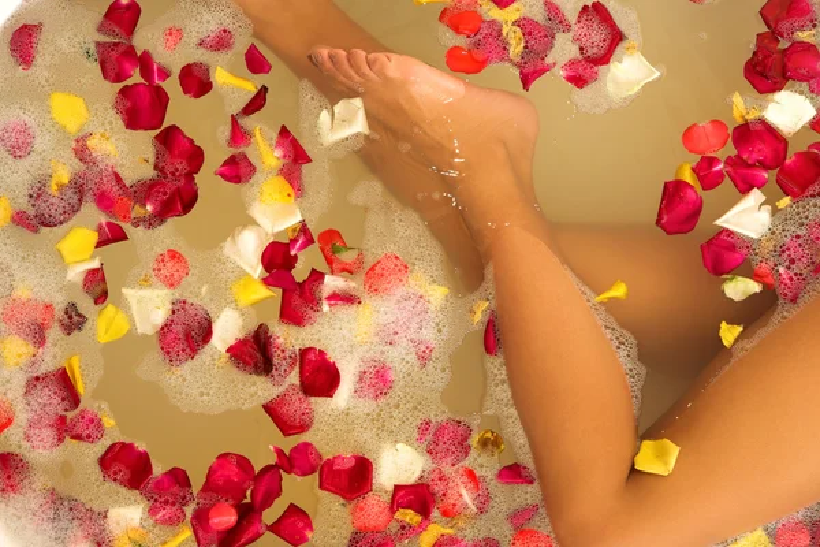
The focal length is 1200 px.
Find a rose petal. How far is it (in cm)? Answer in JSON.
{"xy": [346, 476], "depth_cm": 107.1}
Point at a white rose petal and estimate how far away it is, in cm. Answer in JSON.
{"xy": [748, 216], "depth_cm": 107.7}
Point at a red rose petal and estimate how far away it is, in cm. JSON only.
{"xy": [185, 332], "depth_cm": 109.1}
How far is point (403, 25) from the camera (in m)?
1.151
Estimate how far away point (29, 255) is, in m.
1.094
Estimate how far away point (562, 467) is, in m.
1.007
